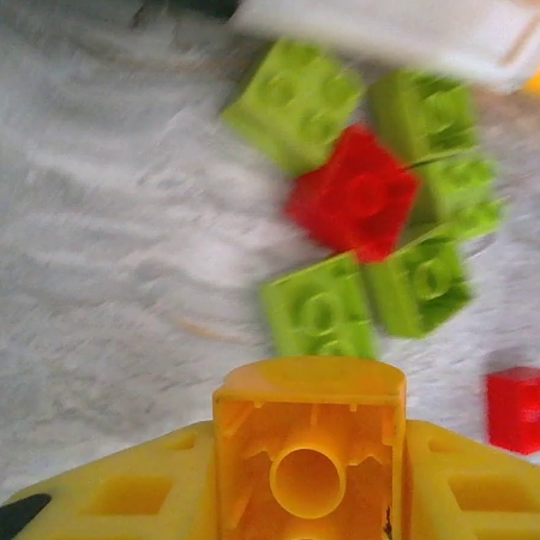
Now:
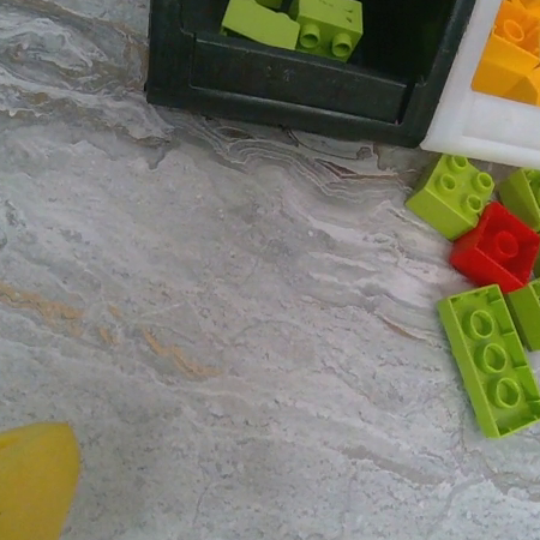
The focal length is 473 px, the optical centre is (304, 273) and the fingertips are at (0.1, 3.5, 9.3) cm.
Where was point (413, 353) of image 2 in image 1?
[217, 361]
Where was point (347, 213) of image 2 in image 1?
[109, 134]
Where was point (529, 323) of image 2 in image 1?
[389, 303]
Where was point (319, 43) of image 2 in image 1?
out of view
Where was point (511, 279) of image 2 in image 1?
[370, 246]
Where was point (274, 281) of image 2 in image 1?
out of view
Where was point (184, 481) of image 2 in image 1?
out of view
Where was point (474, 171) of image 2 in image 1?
[329, 69]
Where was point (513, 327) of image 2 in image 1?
[366, 310]
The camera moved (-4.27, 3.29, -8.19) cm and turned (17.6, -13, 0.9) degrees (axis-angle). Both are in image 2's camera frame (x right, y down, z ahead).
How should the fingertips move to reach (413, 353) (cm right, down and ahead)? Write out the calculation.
Same point in image 1: (217, 361)
Lens distortion: small
Corrected for the turn = (217, 361) rotated by (-17.6, 13, -0.9) degrees = (325, 524)
Parallax in y = 524 - 353 = 171 px
Pixels from centre = 524 - 273 = 251 px
Depth = (focal length * move down - pixels from centre * move ahead) / parallax = (473 * 3.29 - 251 * (-8.19)) / 171 = (1556.17 - (-2055.69)) / 171 = 3611.86 / 171 = 21.1 cm
Right of the camera = (x - centre x) * depth / focal length = (413 - 304) * 21.1 / 473 = 4.9 cm
Down from the camera = (y - centre y) * depth / focal length = (353 - 273) * 21.1 / 473 = 3.6 cm
From the fingertips = (right, down, depth) - fingertips = (4.9, 3.6, 21.1) - (0.1, 3.5, 9.3) = (4.8, 0.1, 11.8) cm
Between the fingers? no
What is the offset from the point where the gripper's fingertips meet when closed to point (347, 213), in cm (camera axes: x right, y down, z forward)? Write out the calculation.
Same point in image 1: (109, 134)
Lens distortion: small
Corrected for the turn = (109, 134) rotated by (-17.6, 13, -0.9) degrees = (230, 289)
Parallax in x = 230 - 347 = -117 px
Pixels from centre = 230 - 304 = -74 px
Depth = (focal length * move right - pixels from centre * move ahead) / parallax = (473 * (-4.27) - (-74) * (-8.19)) / (-117) = (-2019.71 - 606.06) / (-117) = -2625.77 / (-117) = 22.4 cm
Right of the camera = (x - centre x) * depth / focal length = (347 - 304) * 22.4 / 473 = 2.0 cm
Down from the camera = (y - centre y) * depth / focal length = (213 - 273) * 22.4 / 473 = -2.8 cm
From the fingertips = (right, down, depth) - fingertips = (2.0, -2.8, 22.4) - (0.1, 3.5, 9.3) = (1.9, -6.3, 13.1) cm
Between the fingers? no
